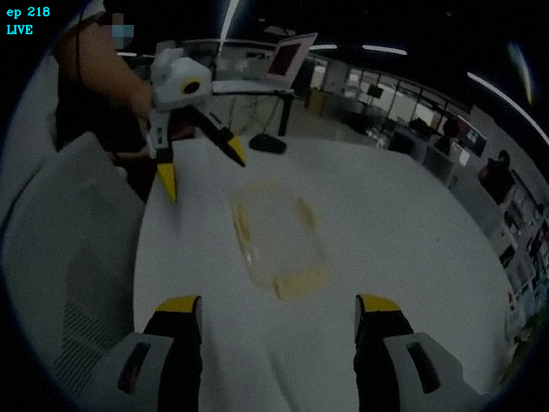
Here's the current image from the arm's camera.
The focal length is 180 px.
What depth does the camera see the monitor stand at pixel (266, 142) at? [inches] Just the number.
17.7

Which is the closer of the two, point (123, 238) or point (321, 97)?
point (123, 238)

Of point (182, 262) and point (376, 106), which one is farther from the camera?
point (376, 106)

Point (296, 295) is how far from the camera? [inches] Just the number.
7.8

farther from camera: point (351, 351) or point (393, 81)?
point (393, 81)

